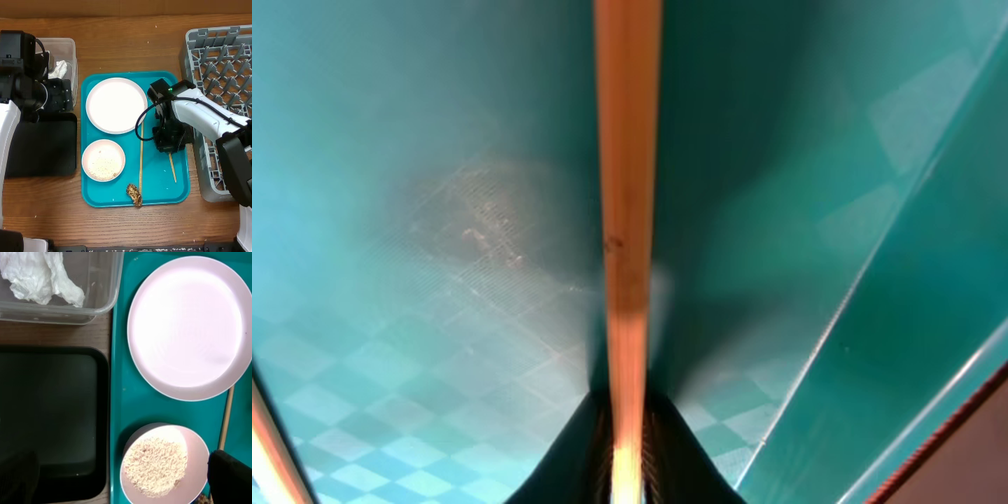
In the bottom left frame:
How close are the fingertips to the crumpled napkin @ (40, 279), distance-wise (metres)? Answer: 0.221 m
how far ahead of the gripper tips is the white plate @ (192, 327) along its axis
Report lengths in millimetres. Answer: 243 mm
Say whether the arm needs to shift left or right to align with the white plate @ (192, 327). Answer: Right
